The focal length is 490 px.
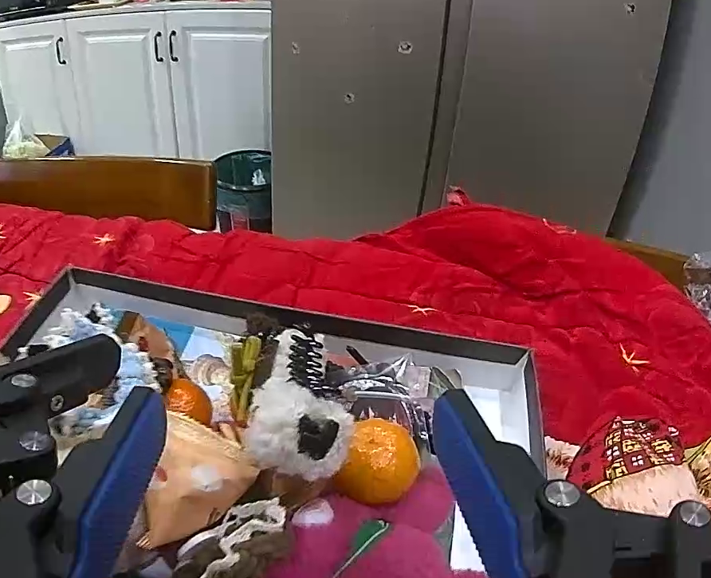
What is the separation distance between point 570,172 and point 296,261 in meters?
0.929

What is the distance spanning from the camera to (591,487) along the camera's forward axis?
0.235 m

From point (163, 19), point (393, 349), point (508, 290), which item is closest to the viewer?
point (393, 349)

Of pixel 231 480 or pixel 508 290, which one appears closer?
pixel 231 480

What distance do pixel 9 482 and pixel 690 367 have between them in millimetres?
408

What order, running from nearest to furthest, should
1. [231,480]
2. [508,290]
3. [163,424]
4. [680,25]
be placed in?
[163,424]
[231,480]
[508,290]
[680,25]

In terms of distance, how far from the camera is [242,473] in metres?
0.166

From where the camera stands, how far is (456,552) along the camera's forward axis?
8.32 inches

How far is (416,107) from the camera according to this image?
1049mm

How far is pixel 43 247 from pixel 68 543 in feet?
1.264

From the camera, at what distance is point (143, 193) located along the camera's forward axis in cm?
48.8

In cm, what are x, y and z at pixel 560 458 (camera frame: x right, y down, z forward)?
(12.0, 9.7, 25.3)

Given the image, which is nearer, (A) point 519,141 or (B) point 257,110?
(A) point 519,141

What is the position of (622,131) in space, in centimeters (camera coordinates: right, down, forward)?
(63.3, -35.3, 98.1)

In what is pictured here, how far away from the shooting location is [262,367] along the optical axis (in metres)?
0.208

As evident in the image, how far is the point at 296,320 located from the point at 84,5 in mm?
1760

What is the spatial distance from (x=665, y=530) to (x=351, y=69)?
3.543ft

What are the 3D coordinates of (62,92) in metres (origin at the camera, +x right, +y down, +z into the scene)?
(-1.111, -0.752, 1.524)

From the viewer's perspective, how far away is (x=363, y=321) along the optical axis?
28.6 centimetres

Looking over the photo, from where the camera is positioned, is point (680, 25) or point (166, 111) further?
point (166, 111)

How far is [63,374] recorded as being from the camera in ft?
0.396

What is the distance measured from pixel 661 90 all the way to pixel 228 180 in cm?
126.7

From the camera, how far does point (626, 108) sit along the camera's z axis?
37.15 inches
